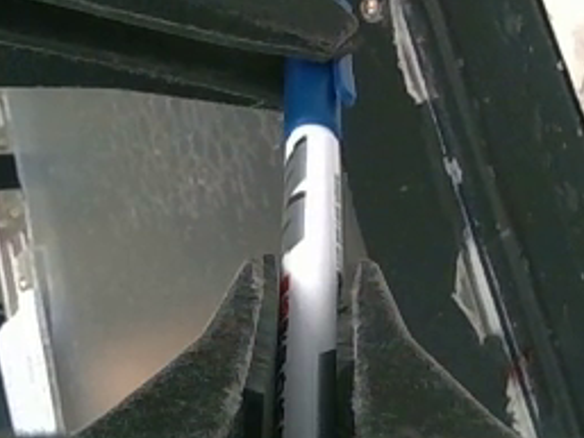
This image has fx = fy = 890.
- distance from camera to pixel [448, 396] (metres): 0.09
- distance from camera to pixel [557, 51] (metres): 0.31
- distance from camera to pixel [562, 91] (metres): 0.31
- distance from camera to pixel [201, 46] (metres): 0.17
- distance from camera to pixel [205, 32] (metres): 0.16
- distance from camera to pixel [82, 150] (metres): 0.63
